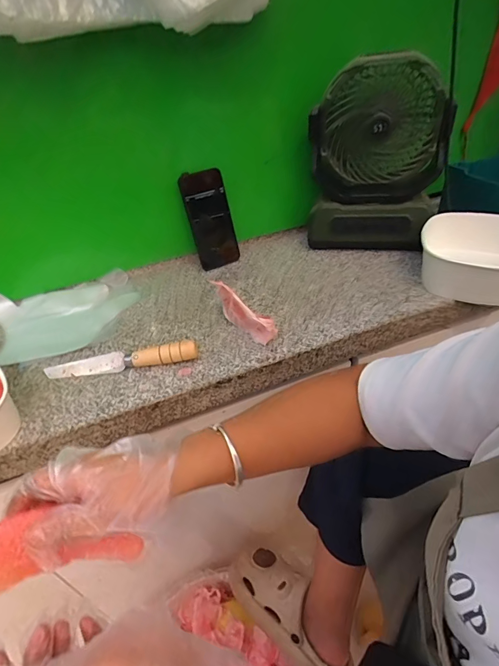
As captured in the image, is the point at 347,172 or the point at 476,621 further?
the point at 347,172

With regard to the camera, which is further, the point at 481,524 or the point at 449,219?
the point at 449,219

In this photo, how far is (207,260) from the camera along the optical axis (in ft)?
2.318

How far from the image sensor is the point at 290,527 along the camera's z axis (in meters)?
0.801

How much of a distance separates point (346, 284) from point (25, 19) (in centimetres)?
50.5

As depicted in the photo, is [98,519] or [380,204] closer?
[98,519]

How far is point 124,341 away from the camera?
21.79 inches

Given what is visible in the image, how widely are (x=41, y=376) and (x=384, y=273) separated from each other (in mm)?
540

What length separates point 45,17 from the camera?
0.404m

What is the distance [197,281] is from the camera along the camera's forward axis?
66.2cm

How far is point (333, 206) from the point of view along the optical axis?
0.650 meters

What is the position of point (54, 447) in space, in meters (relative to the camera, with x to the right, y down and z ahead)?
(-0.228, 0.134, 0.440)

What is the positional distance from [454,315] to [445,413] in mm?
327

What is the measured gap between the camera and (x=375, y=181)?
61.1 cm

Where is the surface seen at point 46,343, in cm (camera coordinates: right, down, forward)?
(-30.6, 1.5, 56.7)

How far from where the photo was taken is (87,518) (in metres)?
0.264

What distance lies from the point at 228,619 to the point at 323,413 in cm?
55.4

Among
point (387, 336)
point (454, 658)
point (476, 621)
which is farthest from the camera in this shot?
point (387, 336)

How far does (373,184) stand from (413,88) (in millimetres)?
151

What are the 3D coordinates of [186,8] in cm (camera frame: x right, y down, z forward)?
(-6.9, -35.5, 41.0)

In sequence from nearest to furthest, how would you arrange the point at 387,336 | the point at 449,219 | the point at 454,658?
1. the point at 454,658
2. the point at 387,336
3. the point at 449,219

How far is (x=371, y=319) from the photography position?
0.534m

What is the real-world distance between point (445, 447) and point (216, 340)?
0.315 meters
